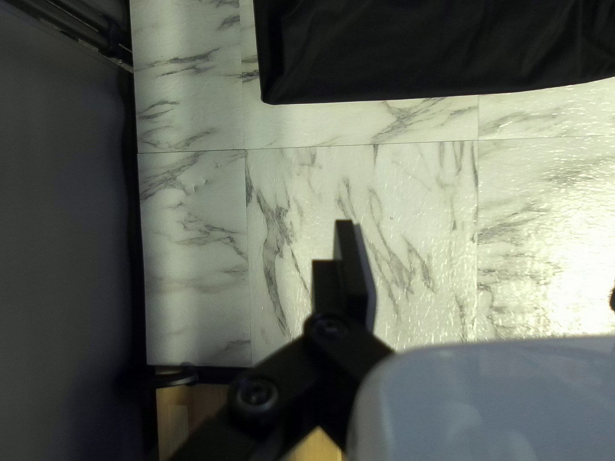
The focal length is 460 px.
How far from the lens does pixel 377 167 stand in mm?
618

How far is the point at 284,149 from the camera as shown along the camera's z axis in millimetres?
631

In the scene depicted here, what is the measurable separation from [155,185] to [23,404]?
318 millimetres

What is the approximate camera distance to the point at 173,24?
0.637 m

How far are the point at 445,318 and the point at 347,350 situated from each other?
561mm

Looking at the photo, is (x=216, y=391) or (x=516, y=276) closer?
(x=516, y=276)

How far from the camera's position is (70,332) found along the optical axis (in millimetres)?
546

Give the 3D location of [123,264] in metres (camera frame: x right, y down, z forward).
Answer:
(-0.263, 0.049, 0.652)

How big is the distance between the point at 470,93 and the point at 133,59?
458 millimetres

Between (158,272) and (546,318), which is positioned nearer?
(546,318)

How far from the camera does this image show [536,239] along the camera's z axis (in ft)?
1.968

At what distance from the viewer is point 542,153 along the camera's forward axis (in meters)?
0.592

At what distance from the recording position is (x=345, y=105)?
61.8 cm

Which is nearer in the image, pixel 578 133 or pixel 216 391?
pixel 578 133

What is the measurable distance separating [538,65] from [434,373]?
61.5 cm

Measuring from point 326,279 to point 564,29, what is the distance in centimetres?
60.0

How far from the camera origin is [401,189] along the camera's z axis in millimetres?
616

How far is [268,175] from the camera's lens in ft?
2.084

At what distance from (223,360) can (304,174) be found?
11.43 inches

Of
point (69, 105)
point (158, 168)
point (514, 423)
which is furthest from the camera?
point (158, 168)

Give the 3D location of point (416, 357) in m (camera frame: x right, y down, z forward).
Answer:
(0.018, 0.021, 0.075)

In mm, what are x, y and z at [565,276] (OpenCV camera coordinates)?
(329, 59, 598)

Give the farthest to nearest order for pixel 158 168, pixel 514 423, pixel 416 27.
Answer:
1. pixel 158 168
2. pixel 416 27
3. pixel 514 423
